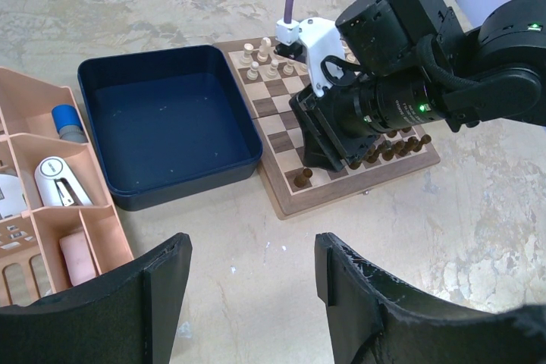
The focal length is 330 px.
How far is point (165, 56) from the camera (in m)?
0.433
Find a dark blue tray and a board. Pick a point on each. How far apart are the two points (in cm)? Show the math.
Dark blue tray: at (178, 144), depth ≈ 43.8 cm
Board: at (268, 92), depth ≈ 48.1 cm
Gap across the image ≈ 14.4 cm
Depth gap = 48.1 − 43.8 = 4.3 cm
Distance = √(gap across the image² + depth gap²) = √(14.4² + 4.3²) = 15.0 cm
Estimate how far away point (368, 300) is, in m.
0.079
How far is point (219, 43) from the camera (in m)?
0.497
